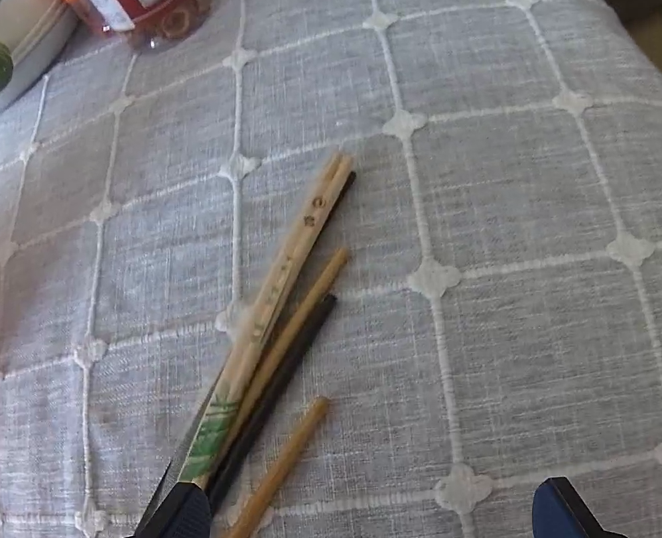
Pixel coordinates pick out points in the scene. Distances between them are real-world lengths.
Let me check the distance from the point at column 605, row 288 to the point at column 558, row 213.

about 3 centimeters

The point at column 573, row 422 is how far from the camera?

about 13 centimeters

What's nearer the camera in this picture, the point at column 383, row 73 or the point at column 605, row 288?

the point at column 605, row 288

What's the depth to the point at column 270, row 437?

about 16 centimeters

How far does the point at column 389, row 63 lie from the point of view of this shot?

about 21 centimeters

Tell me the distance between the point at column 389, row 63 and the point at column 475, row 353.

about 14 centimeters

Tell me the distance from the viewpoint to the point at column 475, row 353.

about 15 centimeters

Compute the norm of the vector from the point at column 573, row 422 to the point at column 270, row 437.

about 10 centimeters

